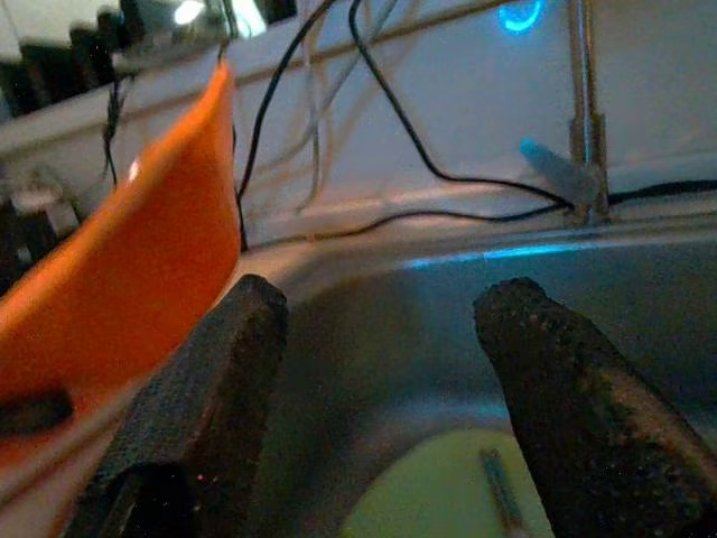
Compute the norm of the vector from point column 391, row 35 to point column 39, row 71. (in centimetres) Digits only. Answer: 60.0
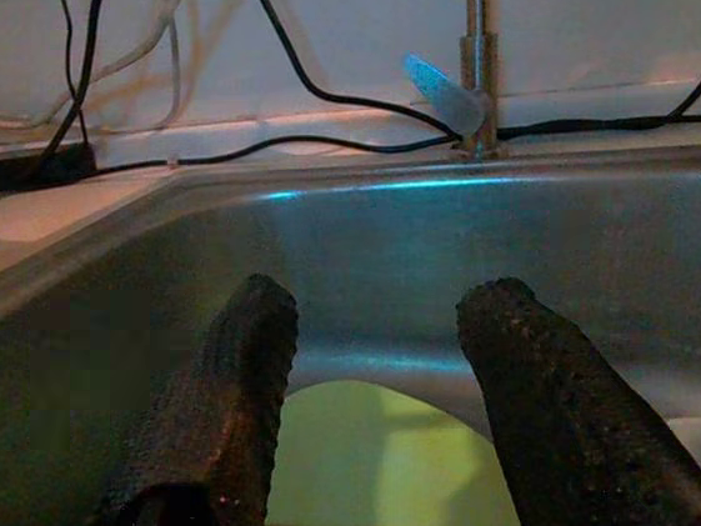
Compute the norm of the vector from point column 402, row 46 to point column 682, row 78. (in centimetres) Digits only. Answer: 22.0
